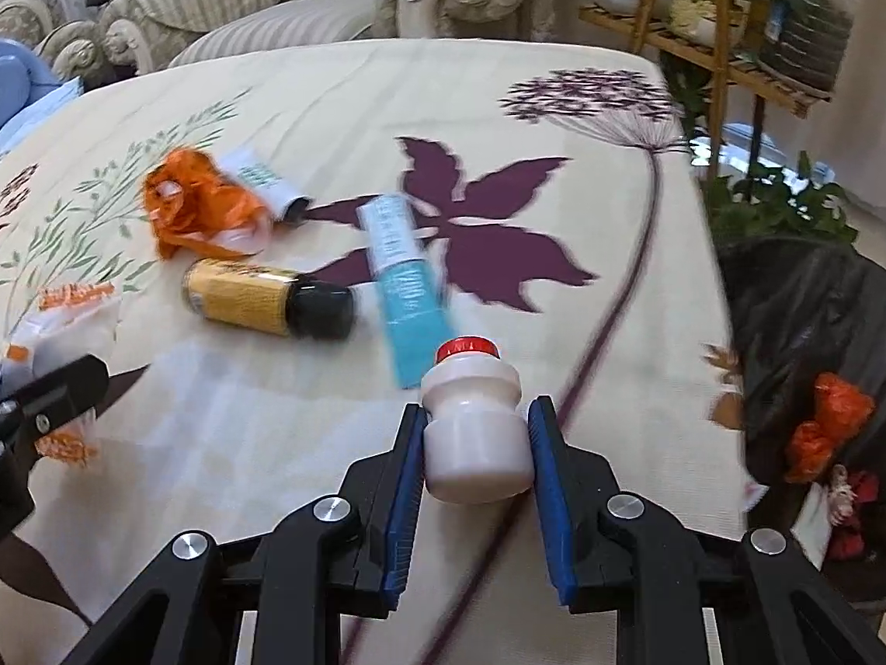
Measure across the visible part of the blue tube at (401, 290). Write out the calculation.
Actual size ≈ 2.2 cm
Opposite edges: (378, 296), (438, 282)
Apparent size = √((438 − 378)² + (296 − 282)²) = 62 px
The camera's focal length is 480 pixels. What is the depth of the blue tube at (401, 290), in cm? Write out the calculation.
Depth = focal length × actual size / apparent size = 480 × 2.2 / 62 = 17.0 cm
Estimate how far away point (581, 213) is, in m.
0.20
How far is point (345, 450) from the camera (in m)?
0.14
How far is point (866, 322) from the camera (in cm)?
27.6
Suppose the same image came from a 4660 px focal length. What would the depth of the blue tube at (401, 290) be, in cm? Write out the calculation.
Depth = focal length × actual size / apparent size = 4660 × 2.2 / 62 = 165.4 cm
